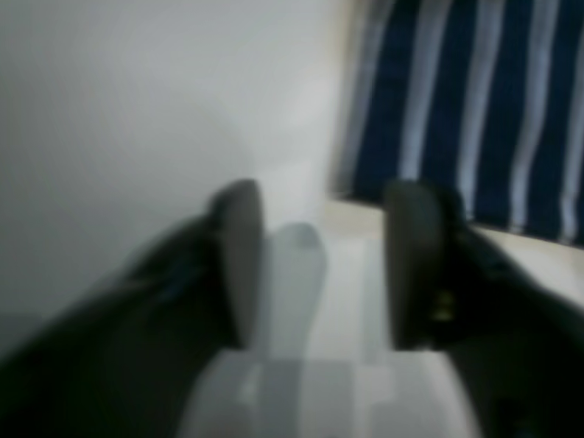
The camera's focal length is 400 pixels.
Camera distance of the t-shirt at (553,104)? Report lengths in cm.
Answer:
16.9 cm
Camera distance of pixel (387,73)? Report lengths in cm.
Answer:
15.1 cm
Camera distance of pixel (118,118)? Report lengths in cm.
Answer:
13.9 cm
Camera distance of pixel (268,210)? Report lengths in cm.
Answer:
14.3 cm
